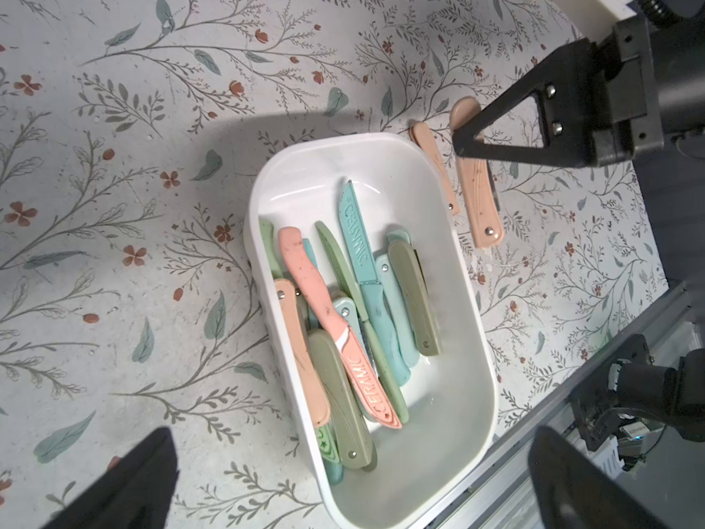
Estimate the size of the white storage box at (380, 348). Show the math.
True span: about 24.4 cm
Edges: (323, 140), (425, 509)
Apparent span = sqrt((425 - 323)^2 + (509 - 140)^2) = 383 px
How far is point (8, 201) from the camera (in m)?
0.209
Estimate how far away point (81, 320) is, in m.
0.218
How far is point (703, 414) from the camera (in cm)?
38.2
